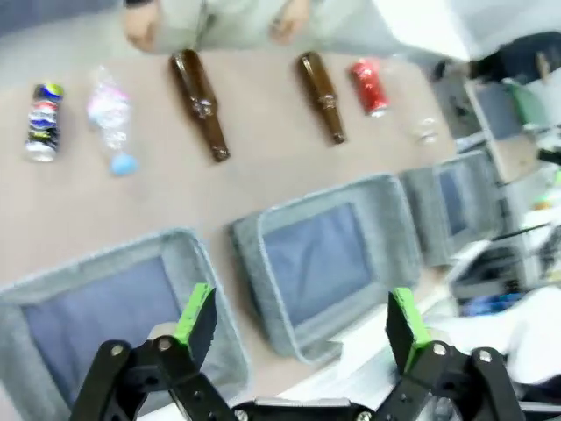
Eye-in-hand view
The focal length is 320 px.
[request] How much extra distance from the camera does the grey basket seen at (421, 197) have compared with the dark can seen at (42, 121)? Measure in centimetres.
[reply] 30.5 cm
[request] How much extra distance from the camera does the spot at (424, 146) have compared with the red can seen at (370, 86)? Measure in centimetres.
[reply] 11.3 cm
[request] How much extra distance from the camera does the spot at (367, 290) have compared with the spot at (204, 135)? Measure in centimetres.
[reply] 9.7 cm
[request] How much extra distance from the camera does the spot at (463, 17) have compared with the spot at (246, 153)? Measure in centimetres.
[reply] 152.7 cm
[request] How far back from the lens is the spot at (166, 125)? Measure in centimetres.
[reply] 46.5 cm
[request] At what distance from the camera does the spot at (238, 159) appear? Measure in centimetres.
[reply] 51.0 cm
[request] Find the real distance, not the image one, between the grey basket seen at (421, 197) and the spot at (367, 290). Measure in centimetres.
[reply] 24.2 cm
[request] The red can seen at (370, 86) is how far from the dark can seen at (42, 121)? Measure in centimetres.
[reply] 63.3 cm
